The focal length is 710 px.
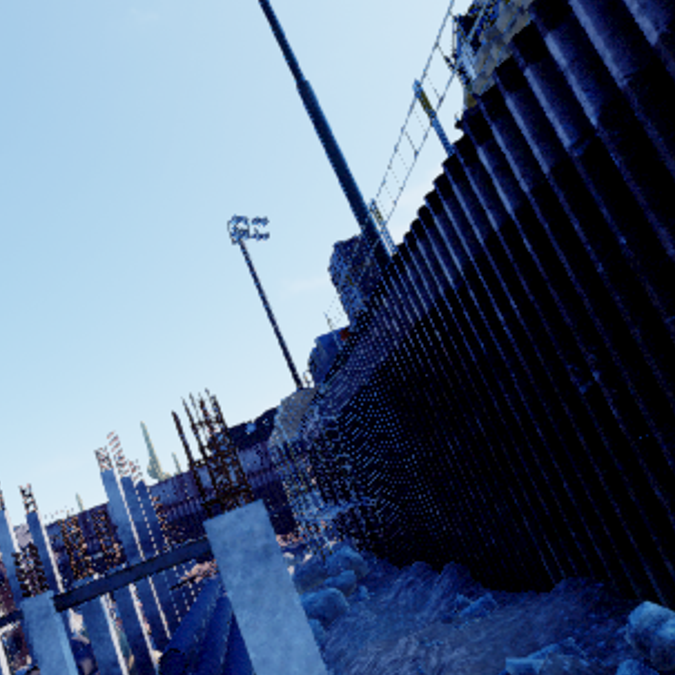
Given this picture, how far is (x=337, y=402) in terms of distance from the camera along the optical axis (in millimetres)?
23388

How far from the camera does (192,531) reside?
58436 mm

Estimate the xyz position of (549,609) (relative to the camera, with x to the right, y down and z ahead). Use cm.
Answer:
(273, 362, 1010)

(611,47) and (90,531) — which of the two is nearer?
(611,47)

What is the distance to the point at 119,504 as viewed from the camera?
30.2 meters

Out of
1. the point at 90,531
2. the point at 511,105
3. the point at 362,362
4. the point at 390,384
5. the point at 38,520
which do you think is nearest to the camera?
the point at 511,105

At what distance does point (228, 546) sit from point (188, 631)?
1353 cm

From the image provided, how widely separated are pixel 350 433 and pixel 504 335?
44.6 ft

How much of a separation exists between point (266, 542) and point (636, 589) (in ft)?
16.2

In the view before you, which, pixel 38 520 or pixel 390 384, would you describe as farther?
pixel 38 520

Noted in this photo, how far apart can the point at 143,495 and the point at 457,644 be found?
32111 millimetres

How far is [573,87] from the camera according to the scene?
21.8ft

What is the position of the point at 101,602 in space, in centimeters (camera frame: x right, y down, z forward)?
(-694, 768, 2004)

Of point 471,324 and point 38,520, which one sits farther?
point 38,520

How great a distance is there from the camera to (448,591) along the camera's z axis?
15.9 meters

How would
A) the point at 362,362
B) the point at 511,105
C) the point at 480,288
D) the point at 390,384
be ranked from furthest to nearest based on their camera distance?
the point at 362,362 > the point at 390,384 > the point at 480,288 > the point at 511,105

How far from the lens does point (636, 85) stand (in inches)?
236

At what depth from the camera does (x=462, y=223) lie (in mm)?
9927

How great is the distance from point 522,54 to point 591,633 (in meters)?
6.57

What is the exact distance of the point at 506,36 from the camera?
8.99 metres

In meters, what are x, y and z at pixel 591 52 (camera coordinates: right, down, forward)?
(2.13, -2.47, 6.49)

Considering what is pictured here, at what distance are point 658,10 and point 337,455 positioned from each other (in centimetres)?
2315

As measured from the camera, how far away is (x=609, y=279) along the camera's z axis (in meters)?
7.26
